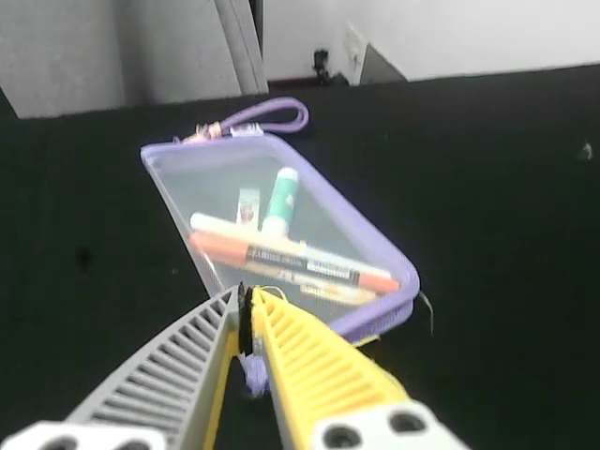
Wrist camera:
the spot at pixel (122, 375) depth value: 8.8cm
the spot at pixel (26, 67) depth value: 44.2cm
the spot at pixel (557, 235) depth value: 34.8cm
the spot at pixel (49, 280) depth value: 29.7cm
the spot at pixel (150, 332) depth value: 27.1cm
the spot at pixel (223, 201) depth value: 35.5cm
